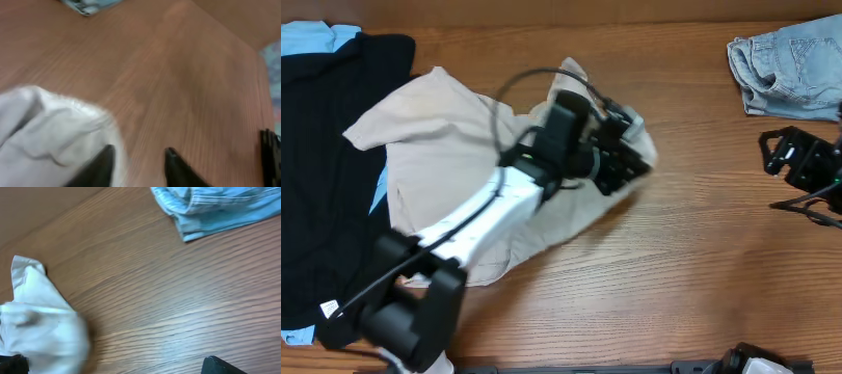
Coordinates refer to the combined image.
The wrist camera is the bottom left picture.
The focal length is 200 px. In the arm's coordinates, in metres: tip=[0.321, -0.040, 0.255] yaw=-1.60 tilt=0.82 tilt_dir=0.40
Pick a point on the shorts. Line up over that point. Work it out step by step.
Shorts: at (38, 331)
Spot straight below the gripper: (180, 358)
Gap right in the picture ≈ -0.233 m
Gap up in the picture ≈ 0.045 m
Picture right, in the arm's axes = (cos(yaw), sin(yaw)) = (cos(-1.60), sin(-1.60)) = (-0.029, -1.000)
Picture up, in the arm's axes = (-sin(yaw), cos(yaw)) = (1.000, -0.029)
Move = gap right × picture right + gap up × picture up = -0.233 × (-0.029, -1.000) + 0.045 × (1.000, -0.029) = (0.052, 0.232) m
Goal = tip + move = (0.321, -0.040) + (0.052, 0.232) = (0.373, 0.192) m
Distance to move = √(0.052² + 0.232²) = 0.238 m
Lined up before moving (within 0.02 m)? 0.238 ≥ 0.02, so no
